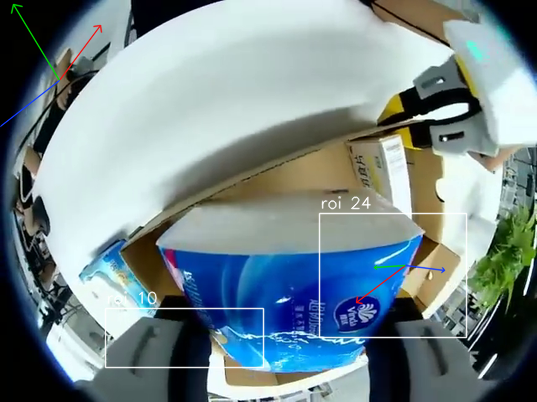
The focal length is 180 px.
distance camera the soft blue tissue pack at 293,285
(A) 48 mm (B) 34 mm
(A)
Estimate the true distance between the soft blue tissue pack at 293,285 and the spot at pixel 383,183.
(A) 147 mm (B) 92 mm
(A)
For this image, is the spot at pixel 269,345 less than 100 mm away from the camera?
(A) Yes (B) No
(A)
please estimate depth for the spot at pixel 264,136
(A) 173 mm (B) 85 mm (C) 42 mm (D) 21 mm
(A)
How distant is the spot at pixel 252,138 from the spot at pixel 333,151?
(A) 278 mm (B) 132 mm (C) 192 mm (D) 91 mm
(D)
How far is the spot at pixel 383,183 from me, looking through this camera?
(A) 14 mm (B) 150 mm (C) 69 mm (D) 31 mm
(B)
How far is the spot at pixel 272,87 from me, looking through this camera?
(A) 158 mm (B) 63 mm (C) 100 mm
(A)
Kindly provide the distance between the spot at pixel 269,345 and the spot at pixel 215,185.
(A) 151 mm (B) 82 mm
(A)
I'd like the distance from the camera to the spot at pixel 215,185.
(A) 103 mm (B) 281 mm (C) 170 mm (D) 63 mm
(C)
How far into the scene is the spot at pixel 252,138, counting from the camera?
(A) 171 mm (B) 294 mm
(A)
